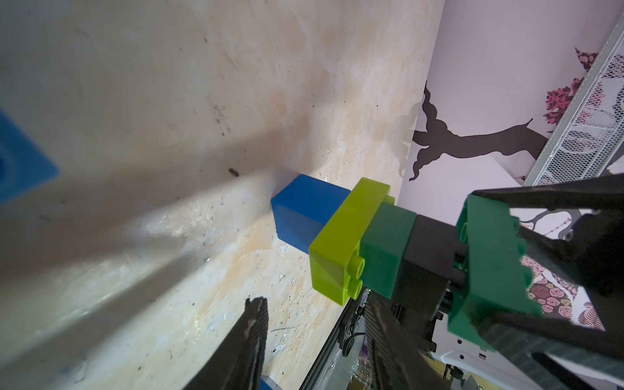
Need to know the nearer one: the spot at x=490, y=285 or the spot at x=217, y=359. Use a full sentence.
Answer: In the comparison between the spot at x=490, y=285 and the spot at x=217, y=359, the closer to the camera is the spot at x=217, y=359.
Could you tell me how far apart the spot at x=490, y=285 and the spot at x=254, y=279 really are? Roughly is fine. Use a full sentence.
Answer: Measured point to point, the spot at x=490, y=285 and the spot at x=254, y=279 are 0.12 m apart.
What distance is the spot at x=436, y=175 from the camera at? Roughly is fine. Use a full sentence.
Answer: From where the picture was taken, the spot at x=436, y=175 is about 0.62 m away.
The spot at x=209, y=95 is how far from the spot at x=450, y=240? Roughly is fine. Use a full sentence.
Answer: Measured in 3D, the distance from the spot at x=450, y=240 to the spot at x=209, y=95 is 0.12 m.
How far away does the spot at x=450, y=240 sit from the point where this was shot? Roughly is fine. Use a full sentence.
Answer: Relative to the camera, the spot at x=450, y=240 sits at a depth of 0.10 m.
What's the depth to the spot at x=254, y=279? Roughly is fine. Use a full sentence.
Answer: Relative to the camera, the spot at x=254, y=279 sits at a depth of 0.14 m.
